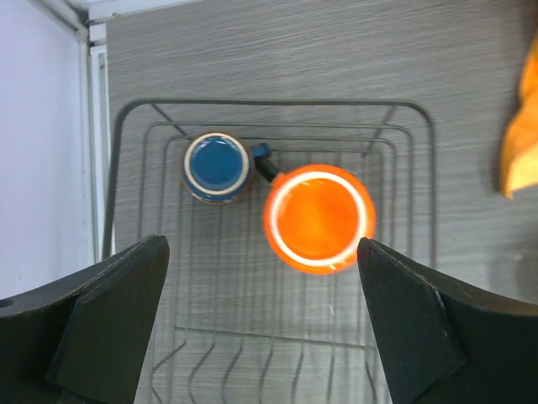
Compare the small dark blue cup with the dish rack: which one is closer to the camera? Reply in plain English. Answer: When the small dark blue cup and the dish rack are compared by distance to the camera, the closer is the small dark blue cup.
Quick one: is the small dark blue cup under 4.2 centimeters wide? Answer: Nope.
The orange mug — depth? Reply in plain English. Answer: In this image, the depth of the orange mug is roughly 24.4 centimeters.
